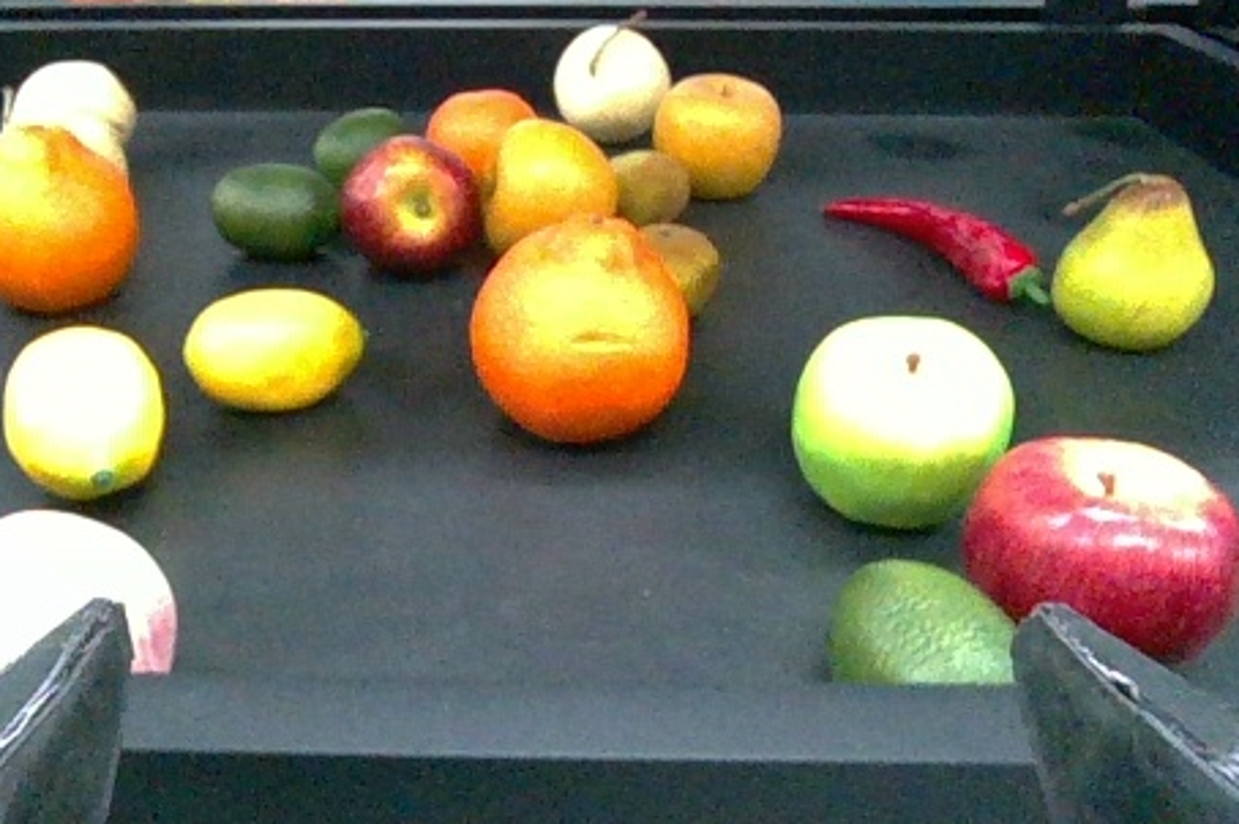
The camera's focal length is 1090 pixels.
What's the grasp width for the green apple near (901,413)?
A. 6.4 inches
B. 3.3 inches

B

I need to know which of the red chili near (940,238) and the pear near (1131,266) is farther from the camera.
A. the pear
B. the red chili

B

Please report the distance between the lens and the green apple near (901,413).
A. 4.6 inches
B. 16.1 inches
C. 29.8 inches
D. 8.6 inches

B

